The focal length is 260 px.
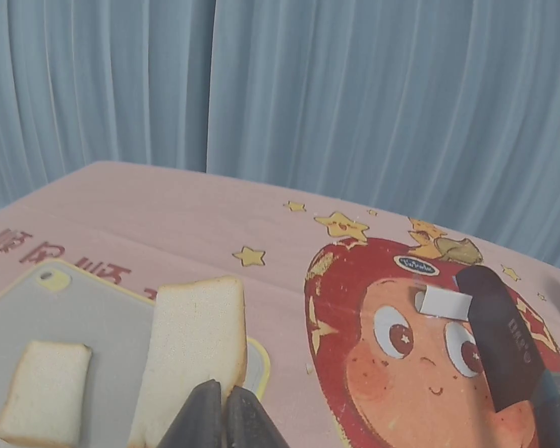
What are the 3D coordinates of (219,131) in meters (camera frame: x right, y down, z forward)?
(-0.207, -0.335, 0.903)

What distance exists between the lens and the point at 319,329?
212 mm

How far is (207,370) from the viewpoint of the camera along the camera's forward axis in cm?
8.5

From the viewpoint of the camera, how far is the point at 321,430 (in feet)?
0.454

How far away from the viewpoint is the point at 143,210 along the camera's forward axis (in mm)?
334

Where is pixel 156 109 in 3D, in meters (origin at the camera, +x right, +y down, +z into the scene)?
(-0.462, -0.462, 0.913)

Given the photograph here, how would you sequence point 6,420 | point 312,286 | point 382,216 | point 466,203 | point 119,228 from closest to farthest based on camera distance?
point 6,420, point 312,286, point 119,228, point 382,216, point 466,203

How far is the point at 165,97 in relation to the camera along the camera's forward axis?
890mm

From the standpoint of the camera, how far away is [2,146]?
1096 mm

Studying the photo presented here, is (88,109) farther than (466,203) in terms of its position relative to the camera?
Yes

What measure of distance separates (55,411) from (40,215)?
0.318 meters

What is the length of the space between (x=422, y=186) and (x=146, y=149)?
3.501 ft

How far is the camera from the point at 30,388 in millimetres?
95

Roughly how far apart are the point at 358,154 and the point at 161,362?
0.926 m

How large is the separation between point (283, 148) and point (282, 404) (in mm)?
889

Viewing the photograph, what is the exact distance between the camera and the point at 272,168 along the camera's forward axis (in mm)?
972

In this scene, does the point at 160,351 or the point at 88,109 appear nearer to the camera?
the point at 160,351

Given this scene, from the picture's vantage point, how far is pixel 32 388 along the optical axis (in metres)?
0.096

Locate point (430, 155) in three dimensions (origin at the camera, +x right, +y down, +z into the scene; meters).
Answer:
(0.517, -0.237, 0.854)

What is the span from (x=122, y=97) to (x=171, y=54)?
0.999 ft

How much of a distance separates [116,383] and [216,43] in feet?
3.078

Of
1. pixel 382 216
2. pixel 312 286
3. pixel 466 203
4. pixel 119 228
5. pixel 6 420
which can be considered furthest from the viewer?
pixel 466 203

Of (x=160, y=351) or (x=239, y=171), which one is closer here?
(x=160, y=351)
